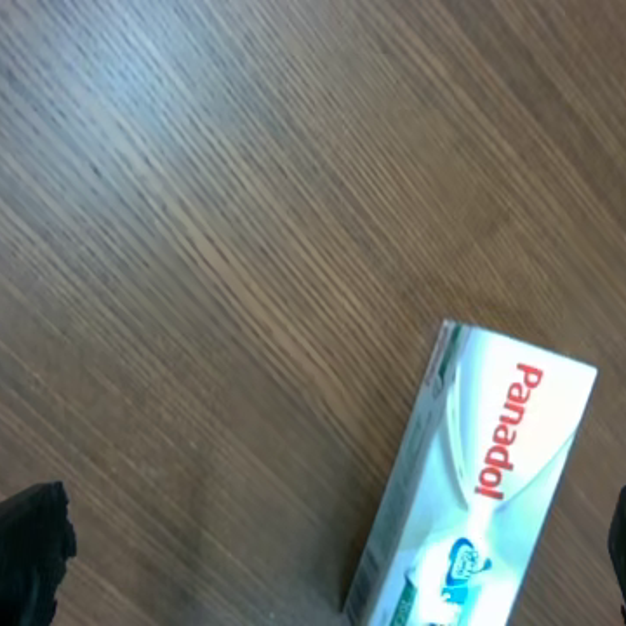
Input: Say how far the tool tip is from the Panadol box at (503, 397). Use meters. Tell me briefly.
Output: The Panadol box is 0.109 m away.
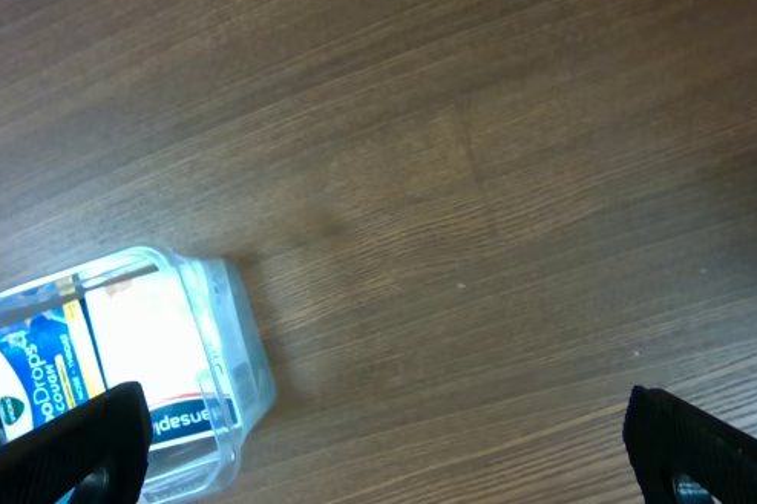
Input: Say how far the tool tip is from the container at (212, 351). Use meters. Tell me briefly.
Output: The container is 0.243 m away.
